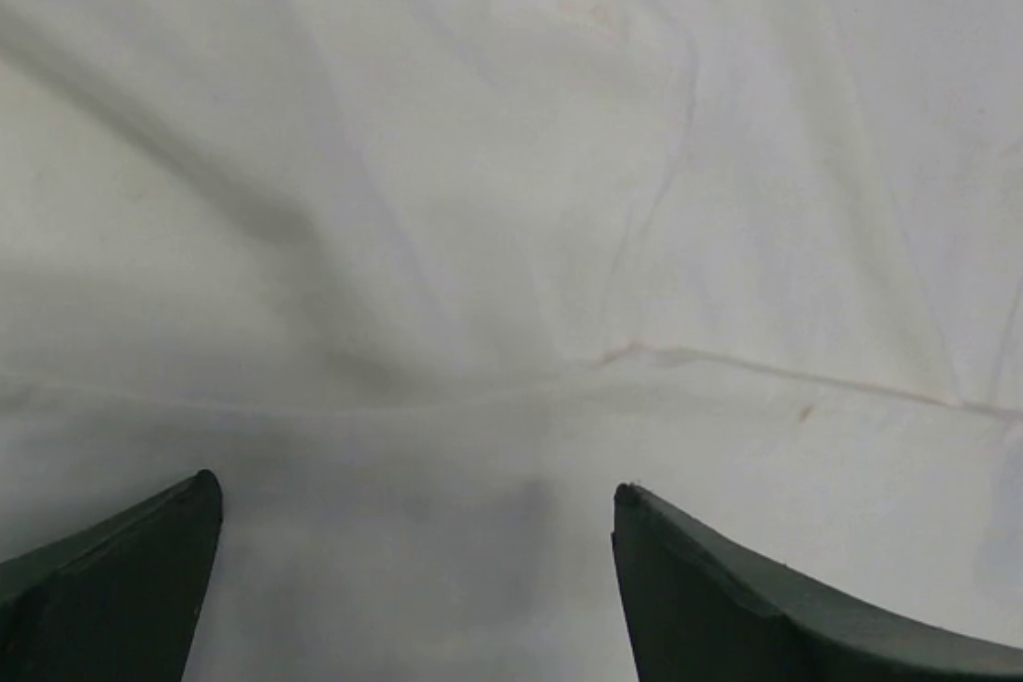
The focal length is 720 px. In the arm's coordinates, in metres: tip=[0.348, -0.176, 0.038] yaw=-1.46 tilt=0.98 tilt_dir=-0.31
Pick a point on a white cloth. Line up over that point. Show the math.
White cloth: pixel (437, 253)
Where the gripper would land: (361, 485)
Error right in the image ≈ 0.018 m
Error up in the image ≈ 0.056 m
Image right, in the arm's axes = (cos(yaw), sin(yaw)) = (cos(-1.46), sin(-1.46)) = (0.111, -0.994)
Image up, in the arm's axes = (-sin(yaw), cos(yaw)) = (0.994, 0.111)
Move = error right × image right + error up × image up = 0.018 × (0.111, -0.994) + 0.056 × (0.994, 0.111) = (0.058, -0.012) m
New position = tip + move = (0.348, -0.176) + (0.058, -0.012) = (0.406, -0.188) m
Length of the move = √(0.058² + (-0.012)²) = 0.059 m
Already lined up (within 0.02 m)? 0.059 ≥ 0.02, so no
